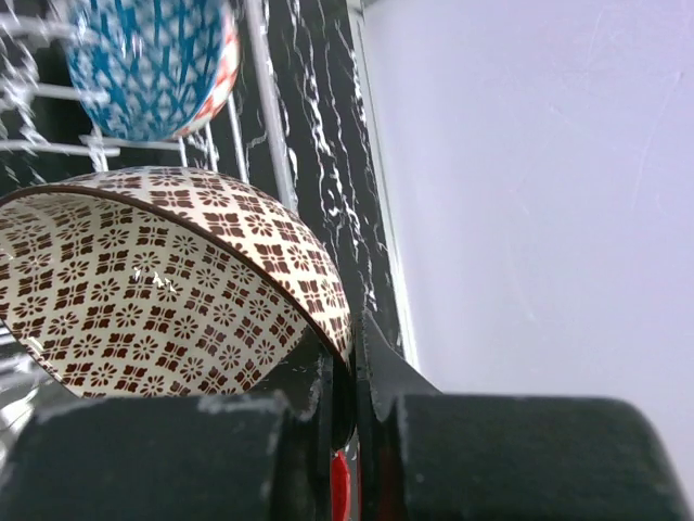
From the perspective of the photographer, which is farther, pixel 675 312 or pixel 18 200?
pixel 675 312

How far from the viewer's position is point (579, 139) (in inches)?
19.74

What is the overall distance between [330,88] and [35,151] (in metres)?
0.334

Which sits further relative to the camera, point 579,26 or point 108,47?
point 579,26

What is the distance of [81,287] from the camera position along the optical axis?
0.150 m

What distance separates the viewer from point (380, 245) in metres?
0.567

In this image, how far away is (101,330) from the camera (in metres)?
0.157

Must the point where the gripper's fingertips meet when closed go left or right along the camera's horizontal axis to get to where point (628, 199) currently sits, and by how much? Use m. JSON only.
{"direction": "right", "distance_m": 0.319}

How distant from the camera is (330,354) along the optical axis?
10.3 cm

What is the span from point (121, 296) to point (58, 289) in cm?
2.0

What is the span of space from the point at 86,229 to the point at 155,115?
144mm

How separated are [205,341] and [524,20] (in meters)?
0.551

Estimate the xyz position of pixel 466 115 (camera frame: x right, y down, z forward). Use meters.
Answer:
(0.157, -0.204, 0.576)

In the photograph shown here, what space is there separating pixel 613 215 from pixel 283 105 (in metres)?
0.397

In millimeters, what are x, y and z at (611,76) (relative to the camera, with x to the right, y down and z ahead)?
(292, -212, 472)

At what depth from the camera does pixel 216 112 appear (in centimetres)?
26.2

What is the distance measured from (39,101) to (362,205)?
348mm

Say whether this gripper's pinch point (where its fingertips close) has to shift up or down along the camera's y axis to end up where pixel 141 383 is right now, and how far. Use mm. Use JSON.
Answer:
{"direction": "down", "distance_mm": 26}

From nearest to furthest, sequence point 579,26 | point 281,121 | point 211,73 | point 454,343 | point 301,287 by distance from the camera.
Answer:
1. point 301,287
2. point 211,73
3. point 281,121
4. point 579,26
5. point 454,343

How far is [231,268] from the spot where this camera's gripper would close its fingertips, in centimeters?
4.8

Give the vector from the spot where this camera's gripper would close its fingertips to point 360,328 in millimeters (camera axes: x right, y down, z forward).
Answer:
(4, -1, -27)

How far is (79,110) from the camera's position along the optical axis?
29.6 cm

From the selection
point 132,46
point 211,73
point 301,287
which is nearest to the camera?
point 301,287

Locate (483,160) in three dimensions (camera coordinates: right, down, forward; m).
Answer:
(0.178, -0.142, 0.573)

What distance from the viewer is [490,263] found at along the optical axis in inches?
23.22

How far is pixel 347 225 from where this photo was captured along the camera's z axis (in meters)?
0.517

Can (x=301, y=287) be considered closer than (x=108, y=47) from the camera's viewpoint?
Yes
